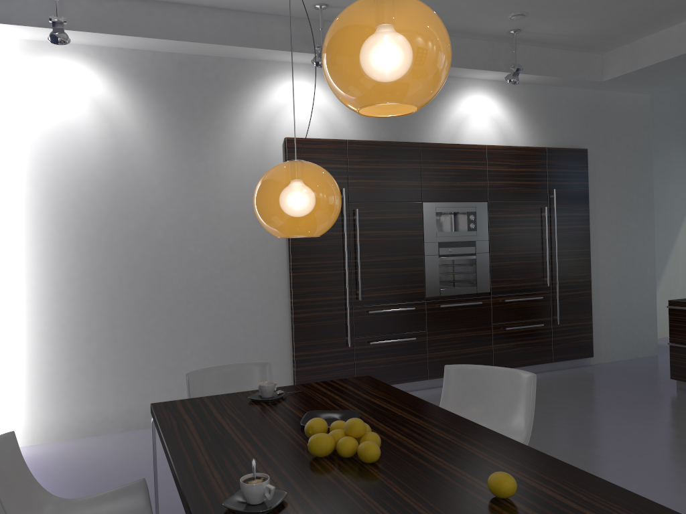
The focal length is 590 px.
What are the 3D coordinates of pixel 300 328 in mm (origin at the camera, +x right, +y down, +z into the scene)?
(-393, 658, 5482)

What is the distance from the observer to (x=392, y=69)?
1492 mm

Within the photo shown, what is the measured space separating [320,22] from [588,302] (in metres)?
4.32

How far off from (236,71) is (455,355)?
3513 millimetres

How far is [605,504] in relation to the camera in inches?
61.1

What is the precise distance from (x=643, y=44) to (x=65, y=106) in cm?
554

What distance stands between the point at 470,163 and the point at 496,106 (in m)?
0.74

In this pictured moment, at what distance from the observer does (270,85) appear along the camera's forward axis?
214 inches

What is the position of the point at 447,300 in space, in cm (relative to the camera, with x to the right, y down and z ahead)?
(107, 45, 609)

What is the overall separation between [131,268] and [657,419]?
14.7 ft

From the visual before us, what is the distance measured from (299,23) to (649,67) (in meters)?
3.63

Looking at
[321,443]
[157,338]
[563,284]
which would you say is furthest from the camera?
[563,284]

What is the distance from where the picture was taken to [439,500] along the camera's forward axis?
1.61 m

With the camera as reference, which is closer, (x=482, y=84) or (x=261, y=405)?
(x=261, y=405)

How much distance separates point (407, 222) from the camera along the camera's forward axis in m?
5.91

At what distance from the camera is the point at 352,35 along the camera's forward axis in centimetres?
150

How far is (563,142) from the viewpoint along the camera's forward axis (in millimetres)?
6744

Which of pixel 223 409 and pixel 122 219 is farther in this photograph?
pixel 122 219

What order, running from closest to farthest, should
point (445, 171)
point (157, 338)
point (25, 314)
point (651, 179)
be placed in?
1. point (25, 314)
2. point (157, 338)
3. point (445, 171)
4. point (651, 179)

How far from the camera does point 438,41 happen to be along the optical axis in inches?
59.9

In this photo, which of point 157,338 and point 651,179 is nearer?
point 157,338

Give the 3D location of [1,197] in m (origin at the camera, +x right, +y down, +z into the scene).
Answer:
(-2.65, -0.46, 4.61)

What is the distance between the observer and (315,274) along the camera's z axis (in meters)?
5.54
